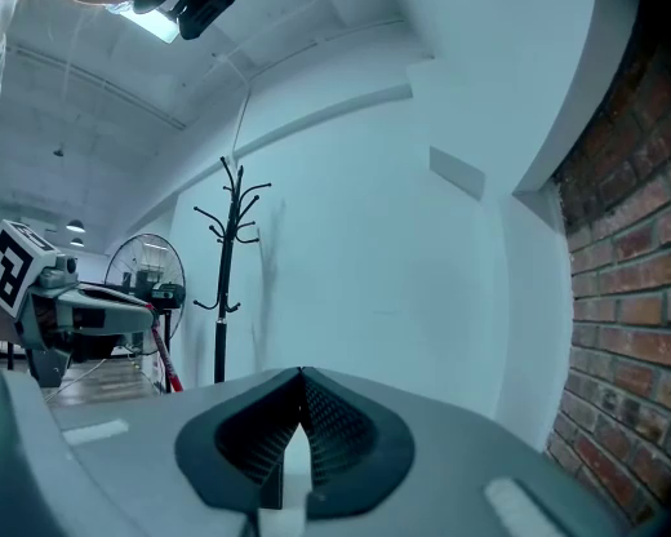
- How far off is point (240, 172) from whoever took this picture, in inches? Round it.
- I'd estimate 33 in.
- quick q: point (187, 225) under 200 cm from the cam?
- yes
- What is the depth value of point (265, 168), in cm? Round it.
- The depth is 106 cm.
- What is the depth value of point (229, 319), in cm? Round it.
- 98 cm.
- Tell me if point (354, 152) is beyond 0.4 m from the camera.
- yes
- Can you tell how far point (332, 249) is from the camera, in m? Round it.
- The depth is 0.81 m.
